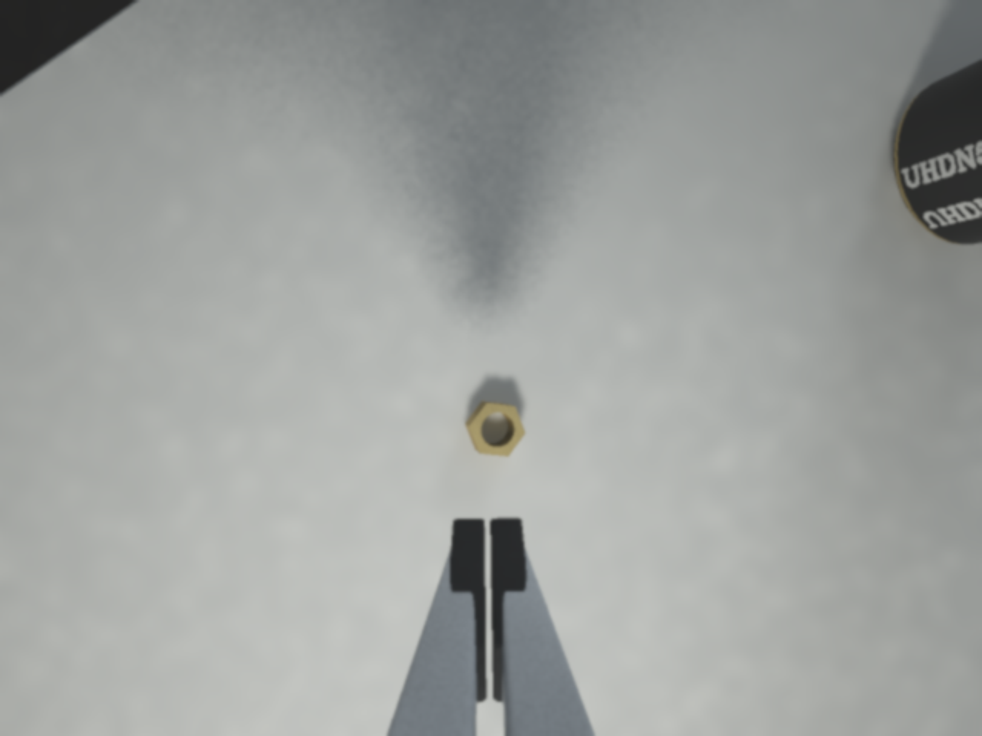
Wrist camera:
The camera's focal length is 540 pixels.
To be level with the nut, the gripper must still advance 60 millimeters.
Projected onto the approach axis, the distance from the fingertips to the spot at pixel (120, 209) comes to 69 millimeters.
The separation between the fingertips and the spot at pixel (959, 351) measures 224 millimeters.
